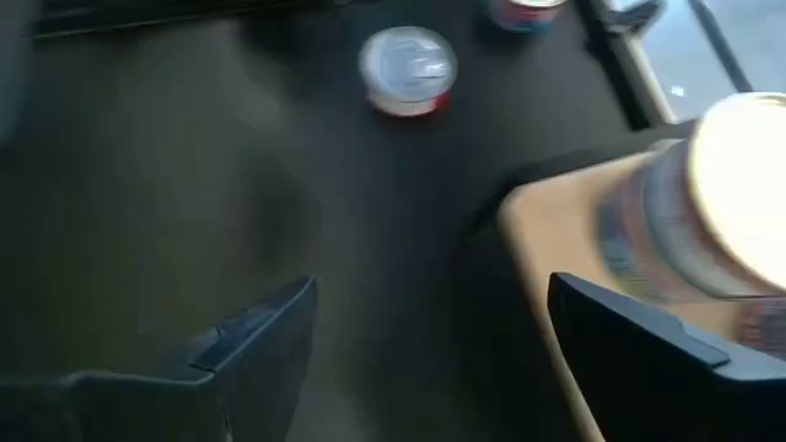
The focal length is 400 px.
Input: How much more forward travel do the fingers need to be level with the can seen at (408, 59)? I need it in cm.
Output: 31.8 cm.
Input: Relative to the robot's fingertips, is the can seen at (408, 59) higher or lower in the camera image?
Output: Higher.
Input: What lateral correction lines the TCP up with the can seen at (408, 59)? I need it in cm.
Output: 0.2 cm left.
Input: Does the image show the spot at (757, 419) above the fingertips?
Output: No.
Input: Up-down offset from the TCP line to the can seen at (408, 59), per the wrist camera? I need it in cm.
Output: 6.8 cm up.
